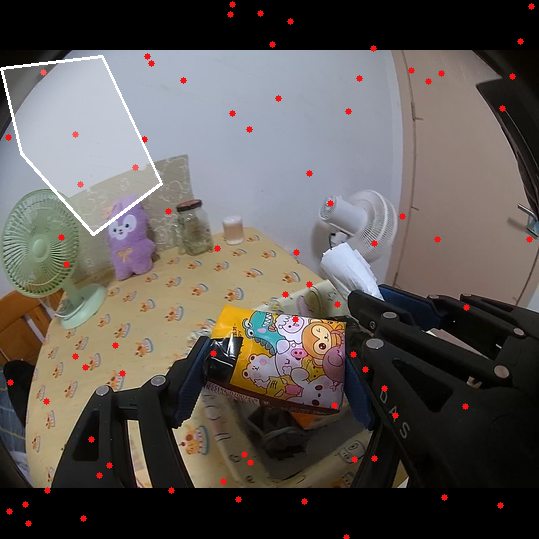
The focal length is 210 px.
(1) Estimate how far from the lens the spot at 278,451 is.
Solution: 13.3 centimeters
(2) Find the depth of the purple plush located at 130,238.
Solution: 42.9 centimeters
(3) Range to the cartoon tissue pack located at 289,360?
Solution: 9.4 centimeters
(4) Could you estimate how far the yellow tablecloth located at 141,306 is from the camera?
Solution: 36.8 centimeters
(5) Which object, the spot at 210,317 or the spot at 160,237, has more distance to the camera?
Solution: the spot at 160,237
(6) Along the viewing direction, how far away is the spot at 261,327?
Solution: 10.6 centimeters
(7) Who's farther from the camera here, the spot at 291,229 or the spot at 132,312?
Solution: the spot at 291,229
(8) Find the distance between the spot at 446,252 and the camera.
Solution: 76.1 centimeters
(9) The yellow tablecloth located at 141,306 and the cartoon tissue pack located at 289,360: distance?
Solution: 39.0 centimeters
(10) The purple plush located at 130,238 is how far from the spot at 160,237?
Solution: 13.6 centimeters
